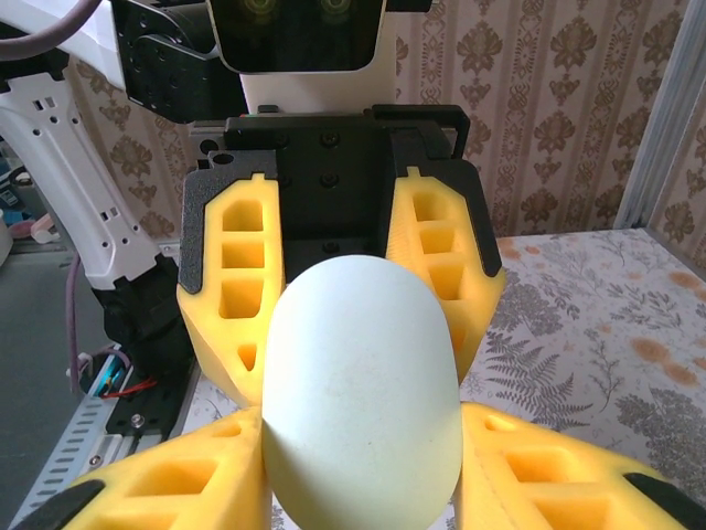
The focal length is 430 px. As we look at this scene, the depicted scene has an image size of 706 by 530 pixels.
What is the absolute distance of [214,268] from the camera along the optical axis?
10.6cm

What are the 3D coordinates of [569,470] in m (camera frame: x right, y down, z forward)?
(0.034, 0.033, 0.068)

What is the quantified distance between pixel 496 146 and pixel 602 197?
9.46 inches

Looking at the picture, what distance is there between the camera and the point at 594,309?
582 mm

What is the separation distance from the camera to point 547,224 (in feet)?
2.69

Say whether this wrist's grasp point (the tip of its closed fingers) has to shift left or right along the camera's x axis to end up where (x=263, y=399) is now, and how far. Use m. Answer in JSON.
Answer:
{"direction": "left", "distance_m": 0.020}

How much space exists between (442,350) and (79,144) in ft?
1.36

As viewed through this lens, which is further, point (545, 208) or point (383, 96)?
point (545, 208)

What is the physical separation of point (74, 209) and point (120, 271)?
7.2cm

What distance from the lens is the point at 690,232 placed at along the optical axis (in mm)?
698

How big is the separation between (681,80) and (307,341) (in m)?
0.83

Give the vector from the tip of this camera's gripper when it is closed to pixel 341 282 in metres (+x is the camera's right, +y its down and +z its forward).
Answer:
(-0.004, -0.032, 0.002)

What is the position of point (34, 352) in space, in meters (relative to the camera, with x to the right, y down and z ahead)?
(-0.426, 0.117, 0.564)

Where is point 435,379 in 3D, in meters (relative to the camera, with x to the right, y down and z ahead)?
(0.016, 0.023, 0.086)

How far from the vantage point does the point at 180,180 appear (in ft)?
2.41

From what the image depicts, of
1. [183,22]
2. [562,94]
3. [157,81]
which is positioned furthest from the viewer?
[562,94]

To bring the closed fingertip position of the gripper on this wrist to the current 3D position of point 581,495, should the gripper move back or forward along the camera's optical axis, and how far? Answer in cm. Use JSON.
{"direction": "back", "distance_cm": 3.5}

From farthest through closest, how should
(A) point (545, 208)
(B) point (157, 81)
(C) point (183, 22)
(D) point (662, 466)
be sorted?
1. (A) point (545, 208)
2. (D) point (662, 466)
3. (B) point (157, 81)
4. (C) point (183, 22)

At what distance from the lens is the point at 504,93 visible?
0.68 m

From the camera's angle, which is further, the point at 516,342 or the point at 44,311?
the point at 44,311

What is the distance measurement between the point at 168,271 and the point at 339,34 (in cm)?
41.8

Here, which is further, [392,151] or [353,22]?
[392,151]

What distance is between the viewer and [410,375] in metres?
0.09

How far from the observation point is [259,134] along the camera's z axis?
0.444 feet

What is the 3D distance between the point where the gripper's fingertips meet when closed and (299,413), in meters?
0.02

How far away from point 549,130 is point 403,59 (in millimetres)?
280

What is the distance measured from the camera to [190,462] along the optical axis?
0.231 ft
